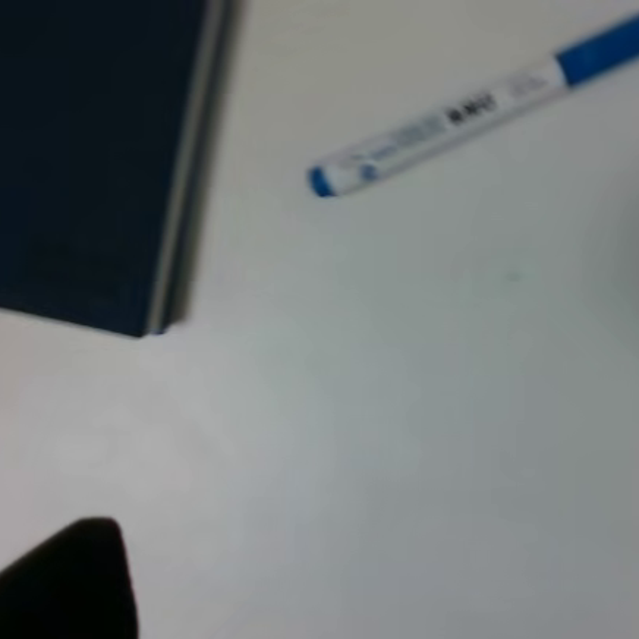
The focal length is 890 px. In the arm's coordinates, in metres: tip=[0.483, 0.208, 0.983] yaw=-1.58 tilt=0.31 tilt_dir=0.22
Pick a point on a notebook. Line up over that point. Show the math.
Notebook: at (94, 88)
Going straight down, the gripper lands at: (500, 372)
Offset right in the picture: about -0.161 m
Offset up in the picture: about 0.115 m
Picture right, in the arm's axes = (cos(yaw), sin(yaw)) = (cos(-1.58), sin(-1.58)) = (-0.009, -1.000)
Picture up, in the arm's axes = (-sin(yaw), cos(yaw)) = (1.000, -0.009)
Move = offset right * picture right + offset up * picture up = -0.161 * (-0.009, -1.000) + 0.115 * (1.000, -0.009) = (0.116, 0.160) m
Goal = tip + move = (0.483, 0.208) + (0.116, 0.160) = (0.599, 0.368) m
Distance to move = sqrt(0.116^2 + 0.160^2) = 0.198 m
Lined up before moving (within 0.02 m)? 0.198 >= 0.02, so no
